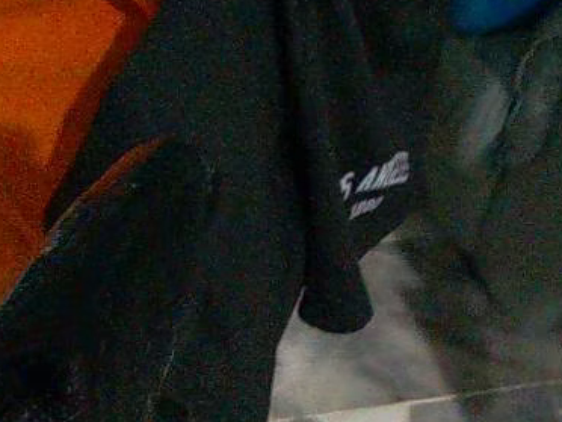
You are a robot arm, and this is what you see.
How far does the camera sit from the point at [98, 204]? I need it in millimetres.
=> 80 mm
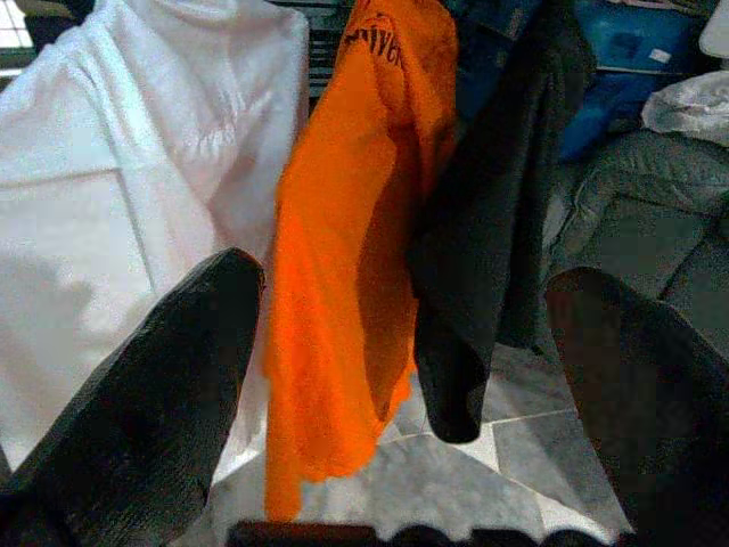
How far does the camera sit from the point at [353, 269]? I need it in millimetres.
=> 376 mm
